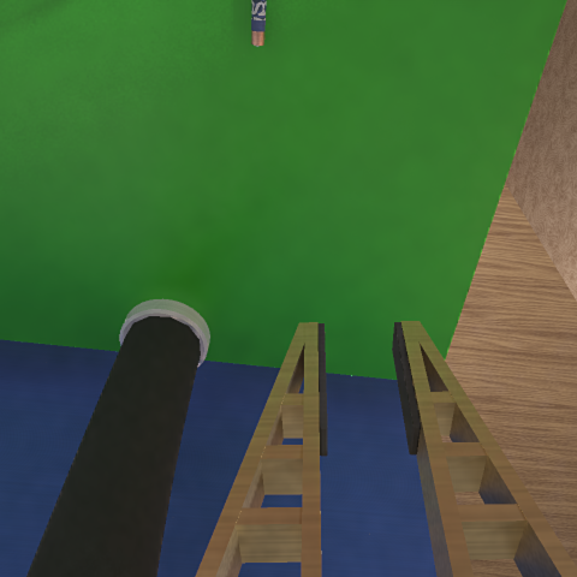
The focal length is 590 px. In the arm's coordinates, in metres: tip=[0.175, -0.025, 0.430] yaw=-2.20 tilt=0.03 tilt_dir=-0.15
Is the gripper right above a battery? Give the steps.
Battery: pixel (257, 22)
Where the gripper would land: (333, 28)
Error right in the image ≈ -0.057 m
Error up in the image ≈ 0.007 m
Image right, in the arm's axes = (cos(yaw), sin(yaw)) = (cos(-2.20), sin(-2.20)) = (-0.589, -0.808)
Image up, in the arm's axes = (-sin(yaw), cos(yaw)) = (0.808, -0.589)
Move = error right · image right + error up · image up = -0.057 · (-0.589, -0.808) + 0.007 · (0.808, -0.589) = (0.039, 0.042) m
Goal = tip + move = (0.175, -0.025) + (0.039, 0.042) = (0.214, 0.017) m
Length of the move = √(0.039² + 0.042²) = 0.057 m
Lined up (within 0.02 m)? 0.057 ≥ 0.02, so no
